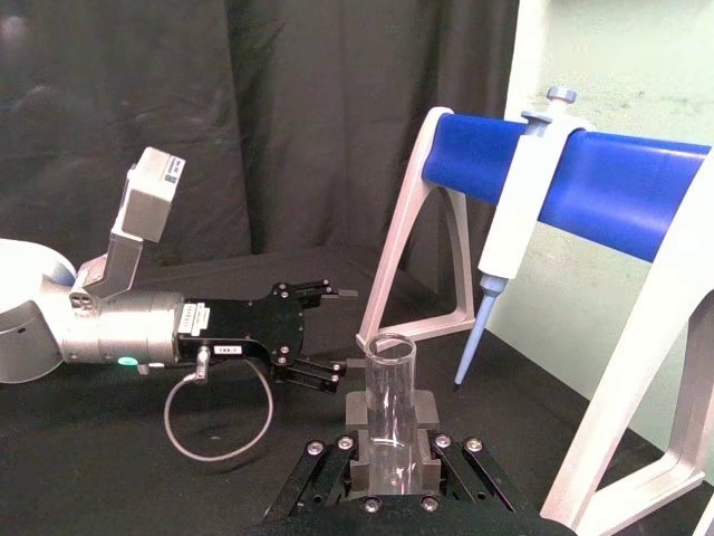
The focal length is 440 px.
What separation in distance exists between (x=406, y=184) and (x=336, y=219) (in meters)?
0.378

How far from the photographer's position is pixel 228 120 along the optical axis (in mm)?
678

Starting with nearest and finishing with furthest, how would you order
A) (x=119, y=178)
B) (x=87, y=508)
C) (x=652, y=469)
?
(x=87, y=508) → (x=652, y=469) → (x=119, y=178)

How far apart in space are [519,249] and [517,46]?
25.07 inches

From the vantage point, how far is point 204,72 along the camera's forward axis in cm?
63.7

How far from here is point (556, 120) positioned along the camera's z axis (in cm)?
29.5

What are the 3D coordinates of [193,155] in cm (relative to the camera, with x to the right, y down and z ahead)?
(-25.3, -17.6, 68.1)

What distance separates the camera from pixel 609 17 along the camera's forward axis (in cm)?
64.6

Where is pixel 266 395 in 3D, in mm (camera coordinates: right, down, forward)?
(-90, 128, 441)

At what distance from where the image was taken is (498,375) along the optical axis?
1.608ft

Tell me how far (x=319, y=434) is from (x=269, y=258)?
43.4cm

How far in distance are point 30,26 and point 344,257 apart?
537mm

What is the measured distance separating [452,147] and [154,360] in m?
0.322

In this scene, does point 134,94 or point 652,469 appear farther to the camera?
point 134,94

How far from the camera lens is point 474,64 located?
76.3 cm

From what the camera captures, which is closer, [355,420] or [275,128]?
[355,420]

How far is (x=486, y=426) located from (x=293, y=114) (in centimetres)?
55.9

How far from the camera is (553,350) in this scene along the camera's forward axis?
0.855 meters

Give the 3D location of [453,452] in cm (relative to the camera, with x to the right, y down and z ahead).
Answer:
(3.0, 5.7, 13.6)

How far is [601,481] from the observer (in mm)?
362

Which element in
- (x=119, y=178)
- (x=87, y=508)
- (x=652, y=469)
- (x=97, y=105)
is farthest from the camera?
(x=119, y=178)

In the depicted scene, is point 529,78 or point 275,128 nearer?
point 275,128

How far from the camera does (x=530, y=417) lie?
431 millimetres
